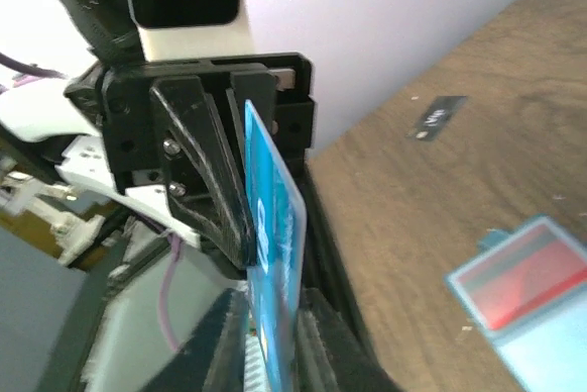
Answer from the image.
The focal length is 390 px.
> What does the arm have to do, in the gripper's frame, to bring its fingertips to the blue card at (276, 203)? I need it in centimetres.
Right 0.2 centimetres, then up 2.7 centimetres, then forward 0.5 centimetres.
